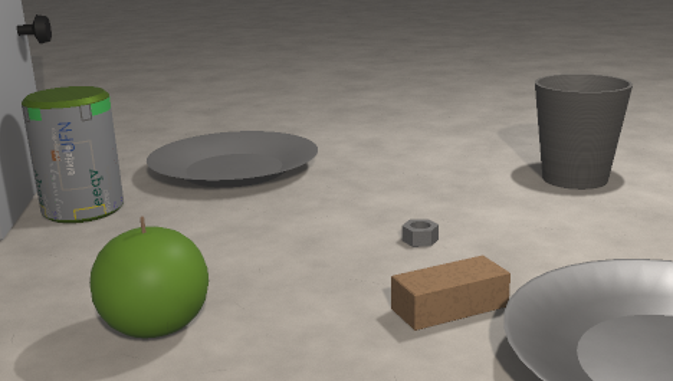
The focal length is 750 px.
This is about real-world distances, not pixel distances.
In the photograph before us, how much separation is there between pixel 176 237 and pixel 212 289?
0.273 ft

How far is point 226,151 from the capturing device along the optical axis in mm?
849

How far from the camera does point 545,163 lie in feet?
2.386

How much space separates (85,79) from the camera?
1.326 meters

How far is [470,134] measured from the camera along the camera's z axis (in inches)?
35.79

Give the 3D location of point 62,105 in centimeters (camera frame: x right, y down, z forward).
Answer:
(-23.0, -7.1, 63.3)

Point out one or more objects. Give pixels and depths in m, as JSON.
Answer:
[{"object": "cup", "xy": [580, 127], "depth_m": 0.686}, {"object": "can", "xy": [74, 153], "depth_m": 0.647}, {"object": "box", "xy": [449, 292], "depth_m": 0.476}]

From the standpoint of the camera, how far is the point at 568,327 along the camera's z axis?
0.459 meters

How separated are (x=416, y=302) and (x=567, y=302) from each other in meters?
0.097

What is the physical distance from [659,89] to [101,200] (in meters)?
0.824

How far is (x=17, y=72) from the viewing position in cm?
71.6

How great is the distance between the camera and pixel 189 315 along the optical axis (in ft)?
1.517

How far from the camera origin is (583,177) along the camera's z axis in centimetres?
70.8

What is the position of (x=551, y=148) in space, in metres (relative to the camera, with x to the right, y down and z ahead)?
(0.202, -0.039, 0.712)
